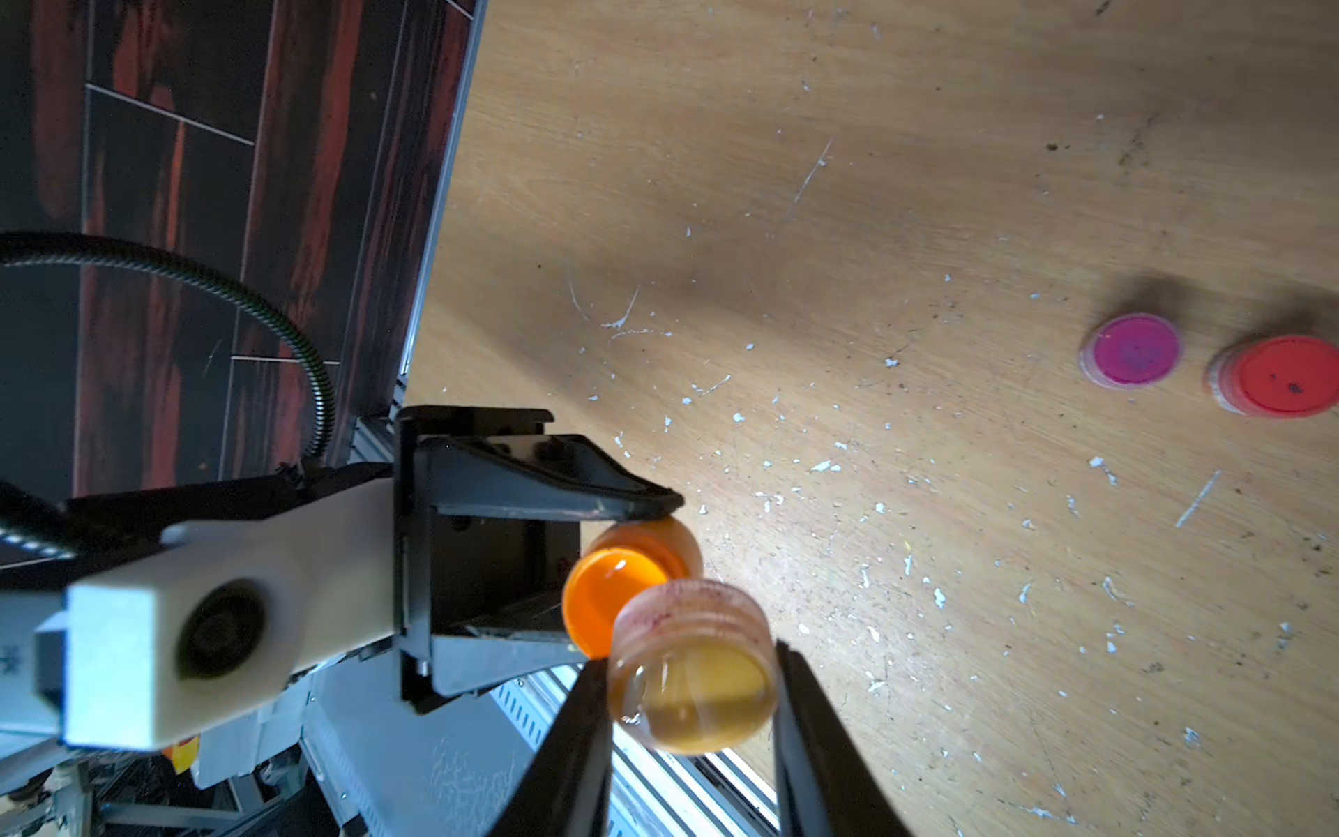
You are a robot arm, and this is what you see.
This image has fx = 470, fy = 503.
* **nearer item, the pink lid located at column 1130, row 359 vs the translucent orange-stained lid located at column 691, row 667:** translucent orange-stained lid
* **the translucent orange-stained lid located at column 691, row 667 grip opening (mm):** 30
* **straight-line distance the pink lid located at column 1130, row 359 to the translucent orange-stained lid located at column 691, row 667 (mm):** 260
